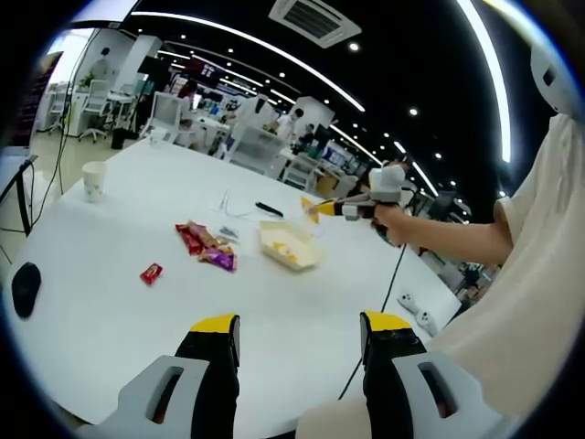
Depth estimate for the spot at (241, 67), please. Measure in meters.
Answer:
4.299 meters.
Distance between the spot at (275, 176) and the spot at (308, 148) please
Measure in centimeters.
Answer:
143.8 centimeters.
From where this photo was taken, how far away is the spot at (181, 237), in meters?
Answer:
0.383 meters.
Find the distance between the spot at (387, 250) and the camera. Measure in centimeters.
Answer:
117.3 centimeters.
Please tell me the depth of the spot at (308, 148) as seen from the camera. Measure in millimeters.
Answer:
3996 millimeters.
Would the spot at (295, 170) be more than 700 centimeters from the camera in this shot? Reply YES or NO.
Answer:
NO.
